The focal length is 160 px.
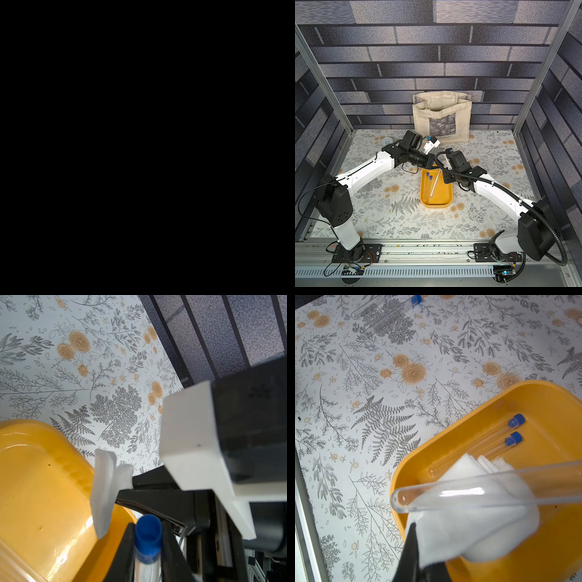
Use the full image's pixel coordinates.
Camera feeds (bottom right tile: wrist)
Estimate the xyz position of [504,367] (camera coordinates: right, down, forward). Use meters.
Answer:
(0.109, -0.109, 0.285)

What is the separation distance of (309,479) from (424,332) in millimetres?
325

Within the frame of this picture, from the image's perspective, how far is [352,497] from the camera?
24.0 cm

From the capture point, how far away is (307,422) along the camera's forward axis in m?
0.273

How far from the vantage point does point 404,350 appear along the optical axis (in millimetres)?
301

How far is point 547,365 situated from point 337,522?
0.405 m

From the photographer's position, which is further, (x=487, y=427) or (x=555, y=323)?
(x=555, y=323)

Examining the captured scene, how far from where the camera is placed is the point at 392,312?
322 millimetres

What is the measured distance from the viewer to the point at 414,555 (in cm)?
6.8

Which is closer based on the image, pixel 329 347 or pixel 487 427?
pixel 487 427

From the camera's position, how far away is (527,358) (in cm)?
28.7

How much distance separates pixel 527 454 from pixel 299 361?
17.99 inches

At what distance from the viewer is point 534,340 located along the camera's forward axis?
294 mm

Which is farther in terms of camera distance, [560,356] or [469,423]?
[560,356]

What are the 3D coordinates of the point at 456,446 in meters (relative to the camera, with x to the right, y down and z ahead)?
(0.026, 0.011, 0.248)

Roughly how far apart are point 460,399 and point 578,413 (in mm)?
146

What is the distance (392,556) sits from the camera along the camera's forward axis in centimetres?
21.9
